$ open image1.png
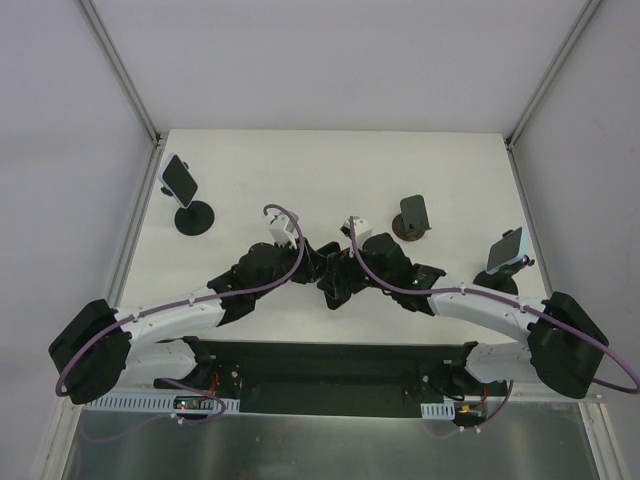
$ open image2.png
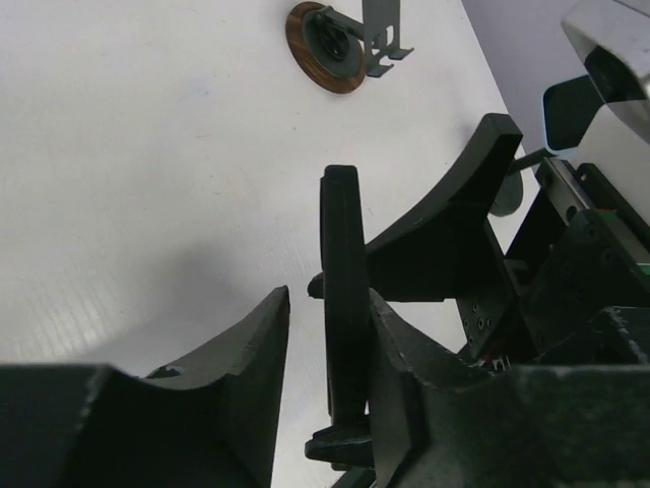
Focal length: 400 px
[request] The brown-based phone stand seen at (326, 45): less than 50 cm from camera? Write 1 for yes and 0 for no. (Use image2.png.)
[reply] 1
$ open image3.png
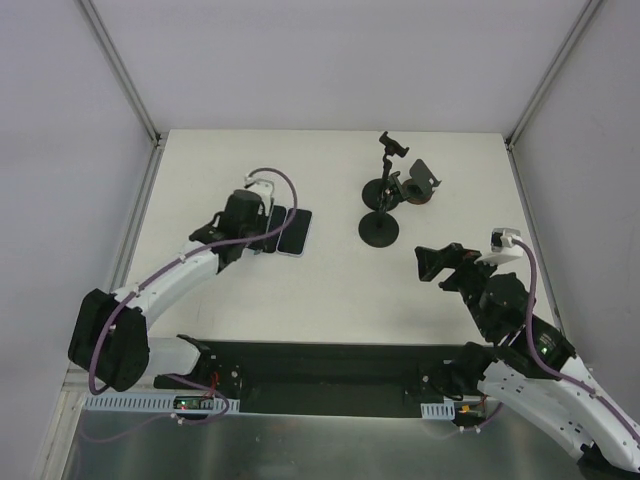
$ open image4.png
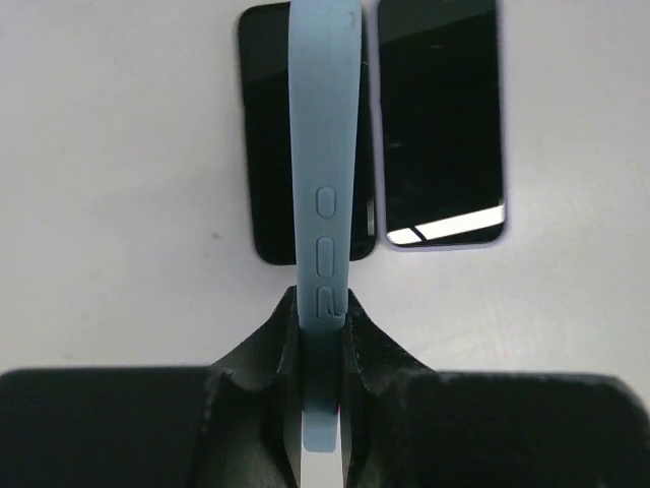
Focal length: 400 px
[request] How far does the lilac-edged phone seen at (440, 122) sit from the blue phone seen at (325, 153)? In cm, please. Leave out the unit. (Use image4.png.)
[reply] 17.4
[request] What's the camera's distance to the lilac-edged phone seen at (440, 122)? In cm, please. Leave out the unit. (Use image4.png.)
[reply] 22.8
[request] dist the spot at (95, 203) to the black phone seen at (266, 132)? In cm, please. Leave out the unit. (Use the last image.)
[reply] 12.1
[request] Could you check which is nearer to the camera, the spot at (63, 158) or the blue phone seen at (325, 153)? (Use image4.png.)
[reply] blue phone seen at (325, 153)
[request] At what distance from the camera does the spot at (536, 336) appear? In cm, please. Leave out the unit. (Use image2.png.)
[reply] 14.8
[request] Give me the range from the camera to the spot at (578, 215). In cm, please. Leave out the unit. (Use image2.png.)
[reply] 12.8
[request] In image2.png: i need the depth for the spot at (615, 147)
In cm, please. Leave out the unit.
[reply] 13.2
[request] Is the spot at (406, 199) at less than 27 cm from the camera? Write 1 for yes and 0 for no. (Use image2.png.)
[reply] 0
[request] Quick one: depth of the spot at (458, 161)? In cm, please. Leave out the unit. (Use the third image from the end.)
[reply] 18.1
